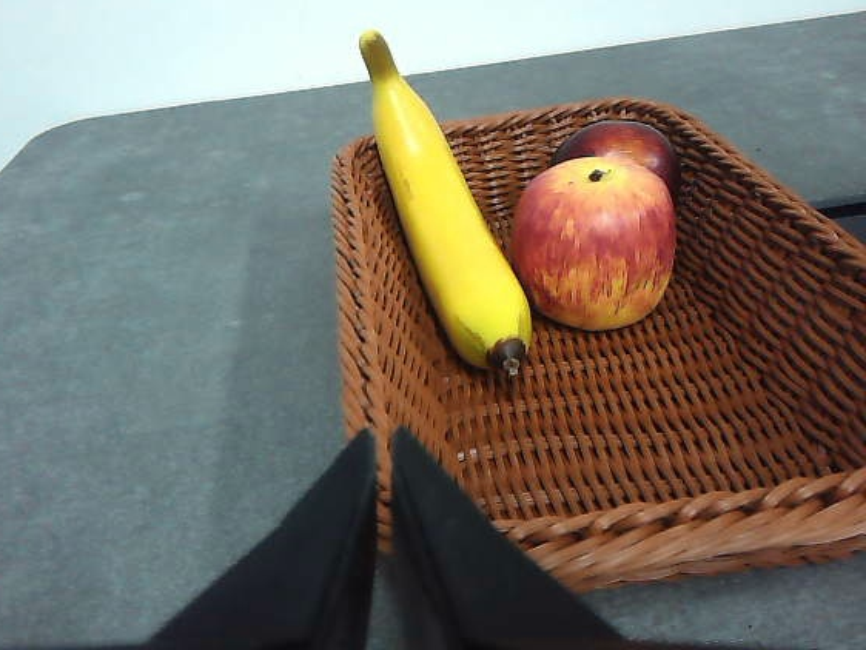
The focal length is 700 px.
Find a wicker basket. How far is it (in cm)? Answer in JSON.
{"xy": [689, 441], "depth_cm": 25.9}
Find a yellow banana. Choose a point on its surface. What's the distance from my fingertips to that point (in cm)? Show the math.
Where the fingertips would meet: pixel (389, 449), depth: about 12.3 cm
Yellow banana: pixel (473, 288), depth: about 28.4 cm
Ahead = object depth - fingertip depth = 28.4 - 12.3 = 16.1 cm
Right of the fingertips: about 3.5 cm
Down from the fingertips: about -2.7 cm
Straight-line distance = sqrt(ahead^2 + right^2 + down^2) = sqrt(16.1^2 + 3.5^2 + (-2.7)^2) = 16.7 cm
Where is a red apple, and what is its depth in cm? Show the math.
Position in the image: (594, 219)
Edges: (593, 157), (593, 328)
Size in the image = 328 - 157 = 171 px
Physical size: about 7.5 cm
Depth = focal length * physical size / size in the image = 700 * 7.5 / 171 = 30.7 cm
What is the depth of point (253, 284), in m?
0.403
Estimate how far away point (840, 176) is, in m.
0.435
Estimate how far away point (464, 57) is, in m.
0.714
